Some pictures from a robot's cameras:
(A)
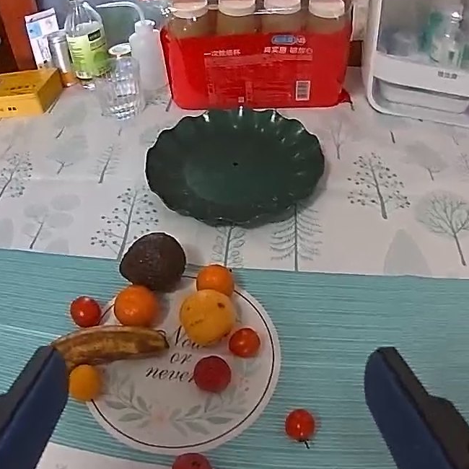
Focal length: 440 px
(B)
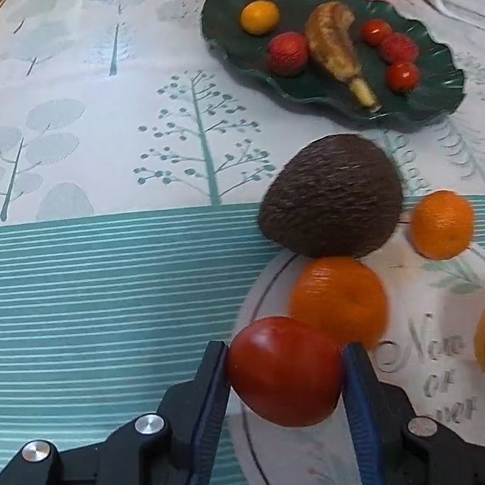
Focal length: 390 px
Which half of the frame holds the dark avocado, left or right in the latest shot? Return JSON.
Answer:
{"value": "right"}
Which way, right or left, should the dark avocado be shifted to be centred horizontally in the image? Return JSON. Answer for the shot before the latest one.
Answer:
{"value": "right"}
